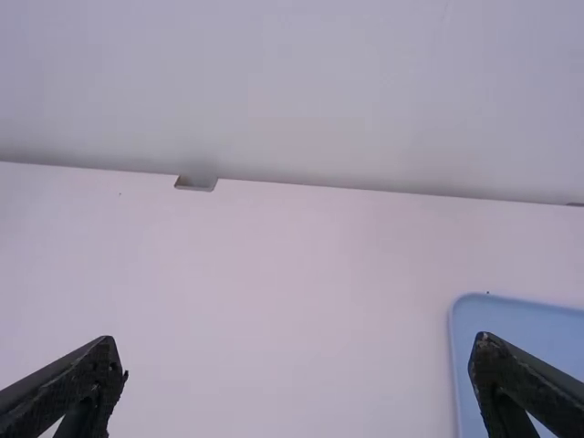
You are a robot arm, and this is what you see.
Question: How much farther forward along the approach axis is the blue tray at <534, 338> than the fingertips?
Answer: around 21.8 cm

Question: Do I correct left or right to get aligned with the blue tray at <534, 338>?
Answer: right

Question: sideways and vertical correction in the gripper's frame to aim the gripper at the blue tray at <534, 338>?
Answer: right: 25.6 cm, then down: 20.3 cm

